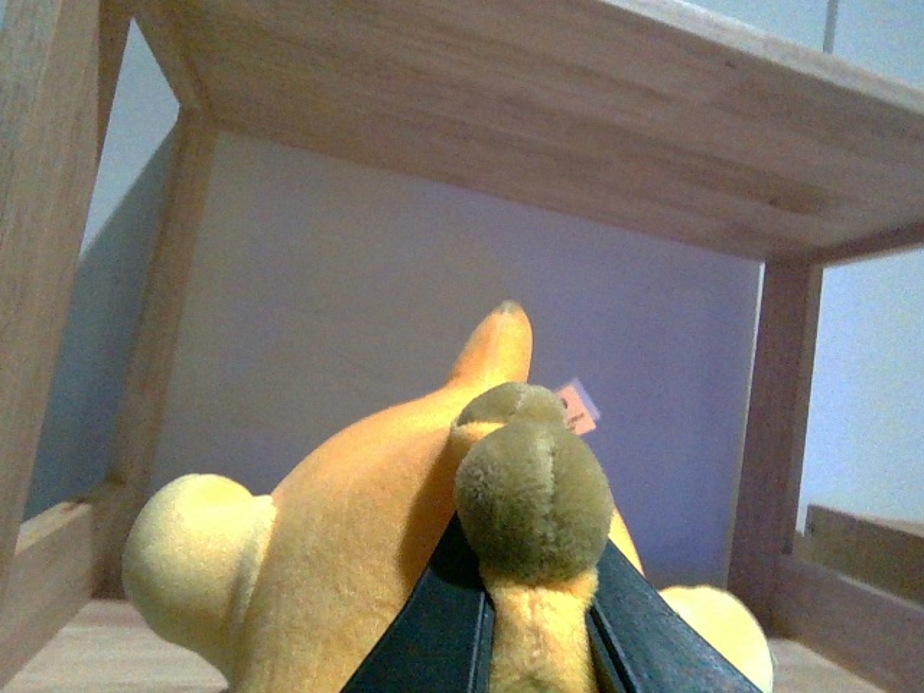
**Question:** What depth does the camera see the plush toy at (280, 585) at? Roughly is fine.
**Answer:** 12 centimeters.

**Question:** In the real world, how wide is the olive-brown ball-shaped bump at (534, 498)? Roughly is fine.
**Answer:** 2 centimeters.

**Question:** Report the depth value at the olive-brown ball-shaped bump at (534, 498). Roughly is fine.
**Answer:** 7 centimeters.

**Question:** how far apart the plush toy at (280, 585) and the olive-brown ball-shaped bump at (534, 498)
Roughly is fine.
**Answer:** 8 centimeters.

